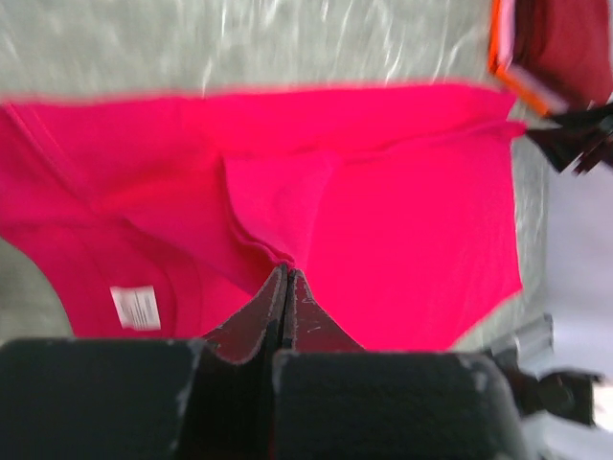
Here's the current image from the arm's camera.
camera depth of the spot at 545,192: 73.2 cm
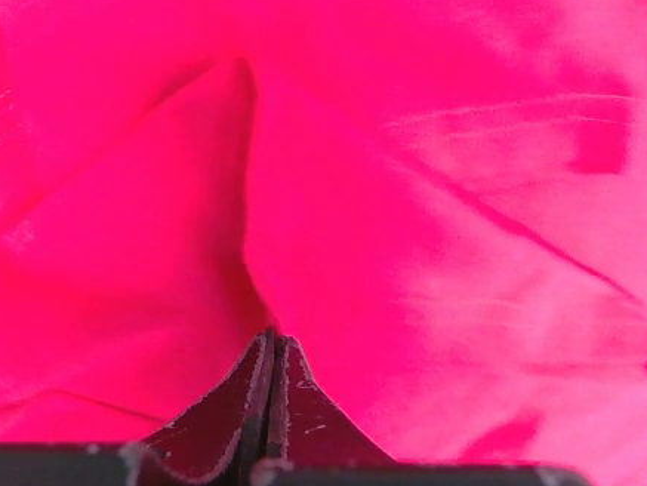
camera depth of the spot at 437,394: 20.4 cm
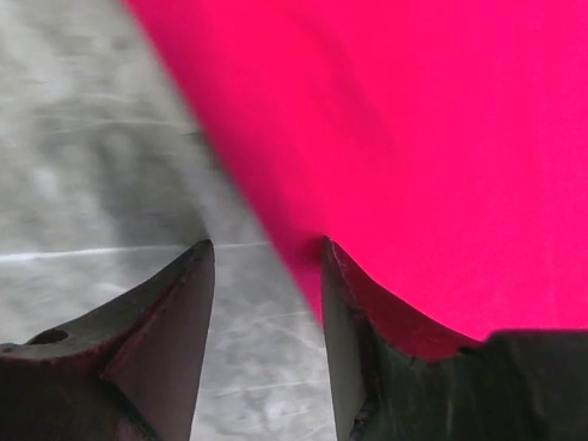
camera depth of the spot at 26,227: 12.6 cm
